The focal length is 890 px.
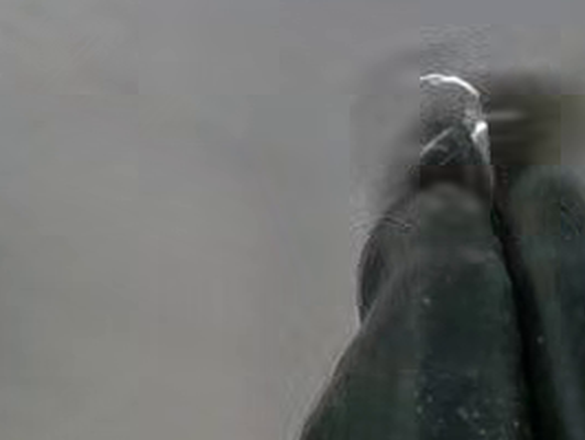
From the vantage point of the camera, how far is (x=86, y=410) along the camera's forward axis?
93.0 cm

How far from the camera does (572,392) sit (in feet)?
0.198

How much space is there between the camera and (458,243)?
76mm

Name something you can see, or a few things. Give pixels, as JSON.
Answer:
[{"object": "keys", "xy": [451, 106]}]

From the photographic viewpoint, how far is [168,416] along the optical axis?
874 mm

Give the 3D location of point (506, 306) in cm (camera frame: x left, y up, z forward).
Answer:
(-1.7, -0.7, 7.0)

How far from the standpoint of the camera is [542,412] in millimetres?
61

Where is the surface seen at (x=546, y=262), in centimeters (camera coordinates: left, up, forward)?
(-2.1, -0.4, 7.3)

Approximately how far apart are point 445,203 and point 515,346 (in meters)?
0.023

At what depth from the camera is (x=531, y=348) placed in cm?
6.6

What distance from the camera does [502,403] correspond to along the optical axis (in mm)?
61

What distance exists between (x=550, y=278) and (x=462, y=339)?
11 millimetres

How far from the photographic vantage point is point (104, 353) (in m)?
0.882
